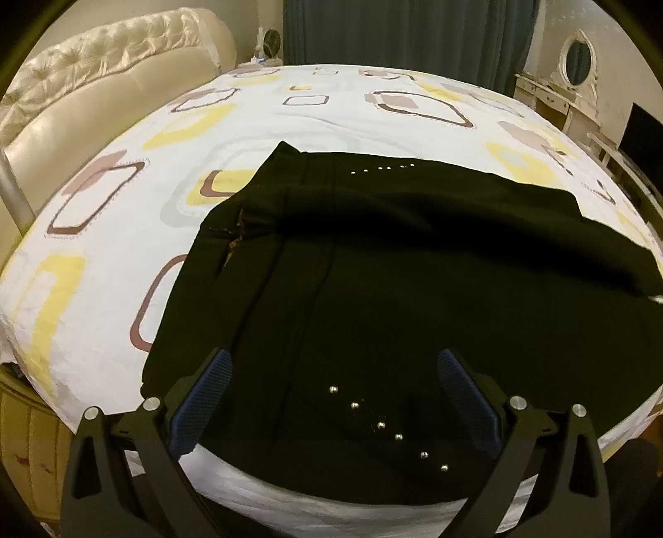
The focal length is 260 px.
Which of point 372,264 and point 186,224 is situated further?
point 186,224

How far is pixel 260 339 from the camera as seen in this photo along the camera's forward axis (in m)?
0.139

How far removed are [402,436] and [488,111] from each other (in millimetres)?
835

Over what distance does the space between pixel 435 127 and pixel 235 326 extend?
18.01 inches

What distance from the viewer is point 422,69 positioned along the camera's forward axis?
6.274 ft

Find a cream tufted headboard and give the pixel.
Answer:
[83,95]

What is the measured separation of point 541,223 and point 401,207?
6.49 inches

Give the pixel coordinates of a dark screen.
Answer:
(642,137)

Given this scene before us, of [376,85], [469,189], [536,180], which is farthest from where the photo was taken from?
[376,85]

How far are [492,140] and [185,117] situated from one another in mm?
712

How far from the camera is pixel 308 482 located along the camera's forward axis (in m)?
0.095

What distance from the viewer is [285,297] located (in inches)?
6.17

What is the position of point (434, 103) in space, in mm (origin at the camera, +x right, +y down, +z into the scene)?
(253, -442, 495)

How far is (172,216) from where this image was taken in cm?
22.5

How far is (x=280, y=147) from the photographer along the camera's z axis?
0.280m

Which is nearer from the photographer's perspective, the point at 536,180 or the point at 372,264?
the point at 372,264

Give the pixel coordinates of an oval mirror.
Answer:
(578,62)

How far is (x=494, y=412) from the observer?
0.061 metres

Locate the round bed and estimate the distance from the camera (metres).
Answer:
(124, 257), 0.191 metres

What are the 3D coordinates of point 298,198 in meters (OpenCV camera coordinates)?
(-0.028, -0.062, 0.192)

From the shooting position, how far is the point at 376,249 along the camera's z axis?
0.602ft
